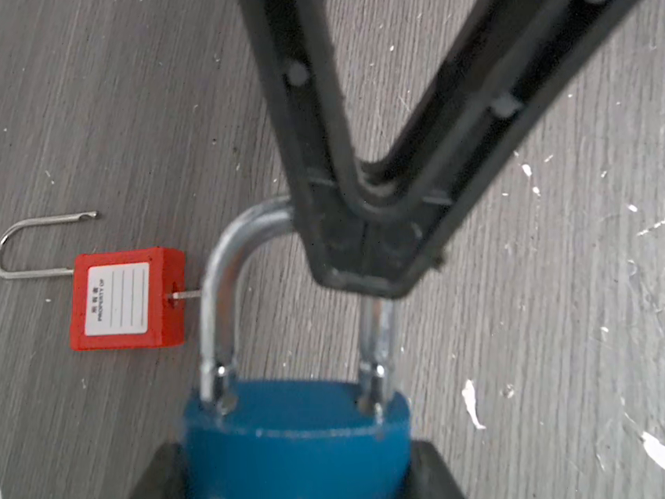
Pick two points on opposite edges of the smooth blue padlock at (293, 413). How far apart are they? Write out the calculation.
Physical size ~ 3.7 cm
Edge pixels: (186, 410), (409, 417)
Apparent size = sqrt((409 - 186)**2 + (417 - 410)**2) = 223 px
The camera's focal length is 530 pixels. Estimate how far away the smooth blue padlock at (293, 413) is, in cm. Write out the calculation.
Distance from the camera = focal length * physical size / apparent size = 530 * 3.7 / 223 = 8.8 cm
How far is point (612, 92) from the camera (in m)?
0.210
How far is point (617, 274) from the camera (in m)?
0.196
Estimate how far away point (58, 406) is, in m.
0.244
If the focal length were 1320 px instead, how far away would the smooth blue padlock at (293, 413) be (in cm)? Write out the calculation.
Distance from the camera = focal length * physical size / apparent size = 1320 * 3.7 / 223 = 21.9 cm
